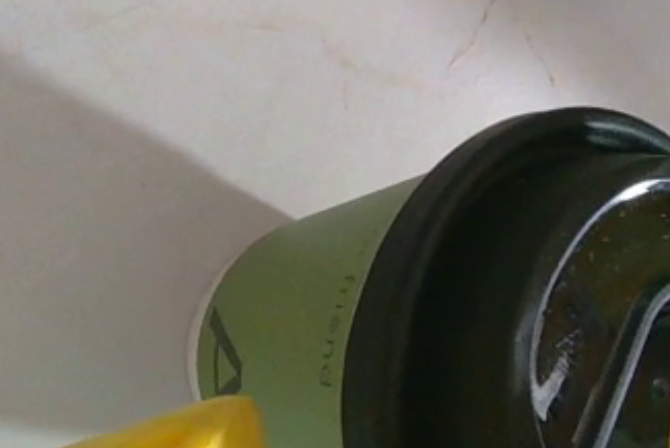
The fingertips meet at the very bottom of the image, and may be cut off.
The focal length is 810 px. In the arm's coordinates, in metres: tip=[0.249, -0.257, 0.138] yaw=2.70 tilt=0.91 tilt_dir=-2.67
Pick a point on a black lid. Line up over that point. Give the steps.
Black lid: pixel (567, 279)
Going straight down, the gripper lands at: (445, 433)
Offset right in the image: about 0.017 m
Offset up in the image: about 0.018 m
Image right, in the arm's axes = (cos(yaw), sin(yaw)) = (cos(2.70), sin(2.70)) = (-0.904, 0.427)
Image up, in the arm's axes = (-sin(yaw), cos(yaw)) = (-0.427, -0.904)
Move = offset right * image right + offset up * image up = 0.017 * (-0.904, 0.427) + 0.018 * (-0.427, -0.904) = (-0.023, -0.009) m
New position = tip + move = (0.249, -0.257) + (-0.023, -0.009) = (0.226, -0.266) m
Length of the move = sqrt((-0.023)^2 + (-0.009)^2) = 0.025 m
Lined up already (within 0.02 m)? 0.025 >= 0.02, so no
